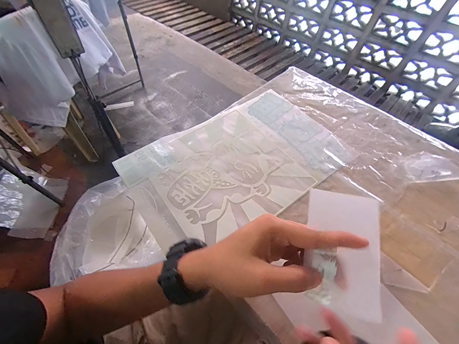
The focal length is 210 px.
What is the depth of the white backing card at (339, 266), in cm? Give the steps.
Opposite edges: (342, 193), (345, 313)
True size ≈ 11.0 cm
Size in the image = sqrt((345 - 342)^2 + (313 - 193)^2) = 120 px
Distance = focal length * true size / size in the image = 210 * 11.0 / 120 = 19.2 cm
